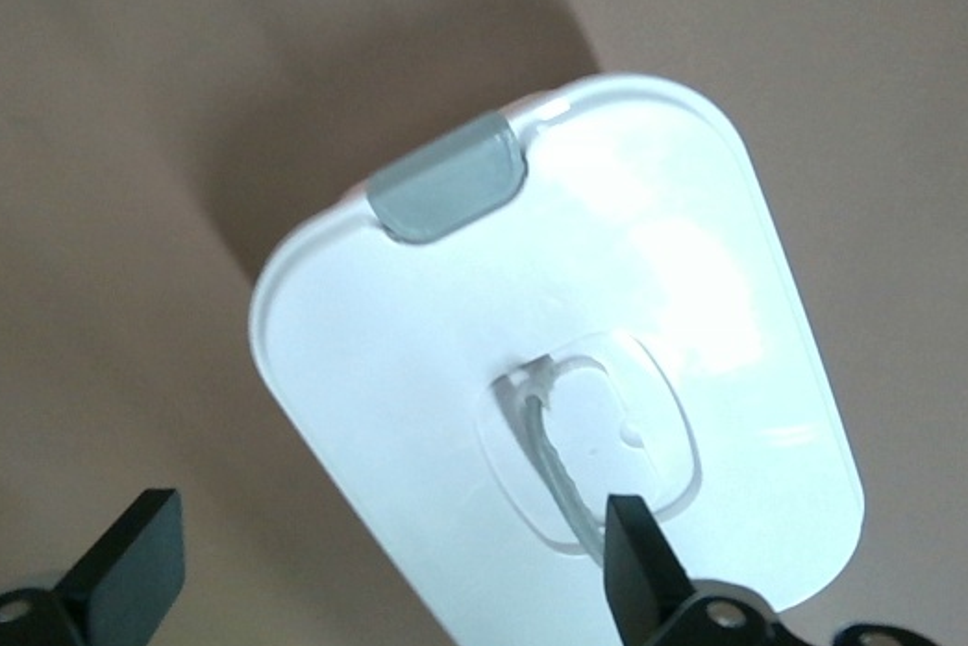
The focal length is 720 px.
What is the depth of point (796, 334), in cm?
31.9
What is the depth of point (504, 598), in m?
0.376
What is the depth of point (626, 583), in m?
0.133
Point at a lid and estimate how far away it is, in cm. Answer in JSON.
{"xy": [548, 319], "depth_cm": 31.8}
